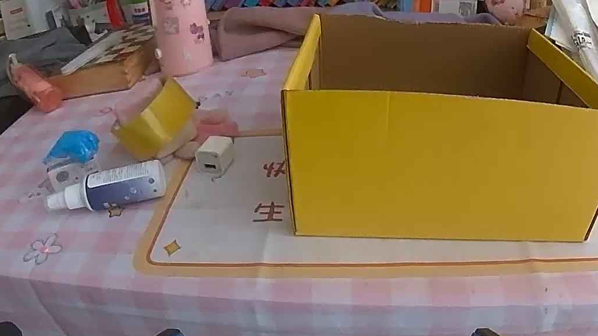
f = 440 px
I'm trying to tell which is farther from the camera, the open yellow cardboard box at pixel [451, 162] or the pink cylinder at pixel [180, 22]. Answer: The pink cylinder
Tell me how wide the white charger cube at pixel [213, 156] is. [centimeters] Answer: 3.6cm
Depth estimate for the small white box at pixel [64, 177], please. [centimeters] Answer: 37.4cm
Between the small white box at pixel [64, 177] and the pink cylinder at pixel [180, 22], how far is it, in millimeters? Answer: 314mm
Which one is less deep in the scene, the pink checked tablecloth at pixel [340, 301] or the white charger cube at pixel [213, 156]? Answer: The pink checked tablecloth
